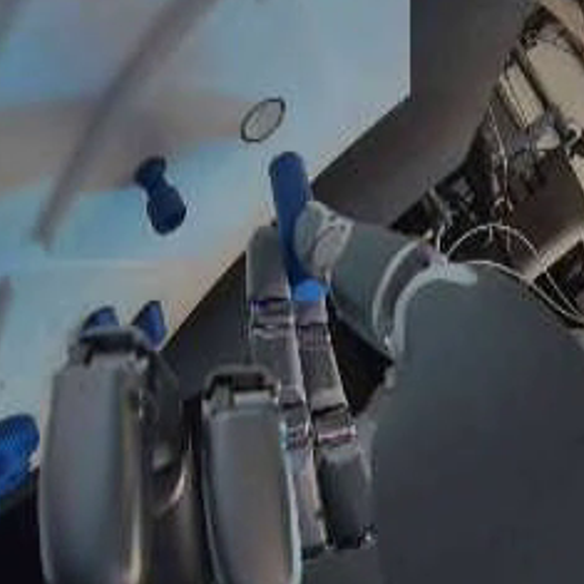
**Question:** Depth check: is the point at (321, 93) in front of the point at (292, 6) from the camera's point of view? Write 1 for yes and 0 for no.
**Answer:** 0

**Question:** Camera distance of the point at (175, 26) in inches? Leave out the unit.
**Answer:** 3.5

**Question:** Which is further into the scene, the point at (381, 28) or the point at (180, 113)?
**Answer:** point at (381, 28)

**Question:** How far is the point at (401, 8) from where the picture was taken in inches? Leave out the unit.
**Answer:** 5.6

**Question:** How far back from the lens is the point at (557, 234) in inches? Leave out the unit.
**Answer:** 42.6

